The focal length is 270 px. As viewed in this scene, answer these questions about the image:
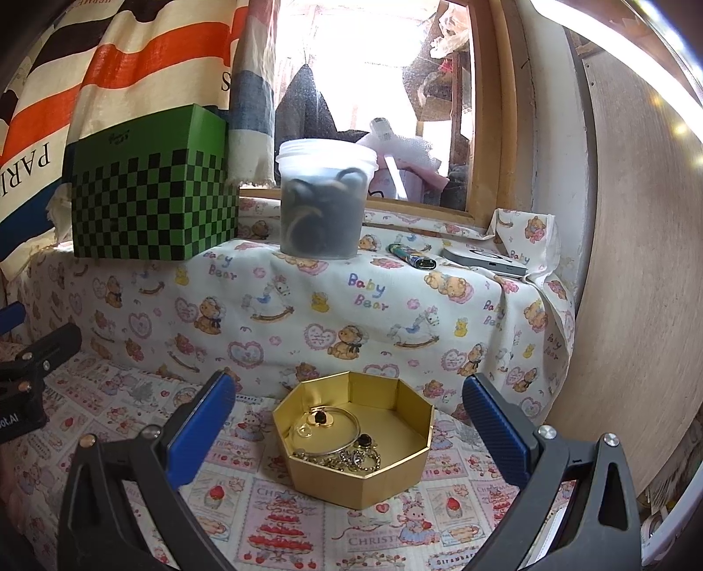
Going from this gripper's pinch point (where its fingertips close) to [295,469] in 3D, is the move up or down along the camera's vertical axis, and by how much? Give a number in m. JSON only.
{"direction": "down", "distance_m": 0.074}

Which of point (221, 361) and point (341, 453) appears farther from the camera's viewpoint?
point (221, 361)

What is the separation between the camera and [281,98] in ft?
1.652

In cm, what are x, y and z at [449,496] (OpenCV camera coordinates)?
(7.6, 15.2, 15.3)

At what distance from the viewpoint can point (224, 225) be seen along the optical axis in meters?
0.260

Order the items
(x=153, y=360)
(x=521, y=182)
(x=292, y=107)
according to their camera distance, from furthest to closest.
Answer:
(x=292, y=107)
(x=521, y=182)
(x=153, y=360)

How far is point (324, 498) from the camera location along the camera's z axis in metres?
0.143

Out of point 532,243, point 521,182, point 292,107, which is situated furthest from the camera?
point 292,107

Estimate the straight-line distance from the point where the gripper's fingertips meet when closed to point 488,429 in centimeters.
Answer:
7.1

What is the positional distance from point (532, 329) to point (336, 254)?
8.47 inches

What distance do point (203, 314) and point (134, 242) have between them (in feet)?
0.312

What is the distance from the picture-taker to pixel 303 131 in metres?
0.564

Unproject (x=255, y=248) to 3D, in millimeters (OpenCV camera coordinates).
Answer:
(-83, -42, 223)

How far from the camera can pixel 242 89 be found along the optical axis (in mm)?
182

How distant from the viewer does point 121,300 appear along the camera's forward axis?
0.212 metres

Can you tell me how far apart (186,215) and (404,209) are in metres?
0.269

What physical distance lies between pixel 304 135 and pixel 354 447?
658mm

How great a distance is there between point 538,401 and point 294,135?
671 mm

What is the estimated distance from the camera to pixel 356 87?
0.656 m

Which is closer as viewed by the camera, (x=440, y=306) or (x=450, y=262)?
(x=440, y=306)

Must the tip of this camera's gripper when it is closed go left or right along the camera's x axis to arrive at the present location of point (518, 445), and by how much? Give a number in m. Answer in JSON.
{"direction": "right", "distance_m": 0.049}

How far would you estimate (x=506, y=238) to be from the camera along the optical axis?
301mm

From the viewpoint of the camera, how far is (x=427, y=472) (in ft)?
0.585

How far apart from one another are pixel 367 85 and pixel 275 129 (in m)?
0.432

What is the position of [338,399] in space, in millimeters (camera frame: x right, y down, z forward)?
(-11, 100, 248)

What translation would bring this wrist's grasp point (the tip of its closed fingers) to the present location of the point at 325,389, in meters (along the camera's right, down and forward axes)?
(-0.024, 0.050, 0.109)

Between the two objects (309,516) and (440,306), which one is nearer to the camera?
(309,516)
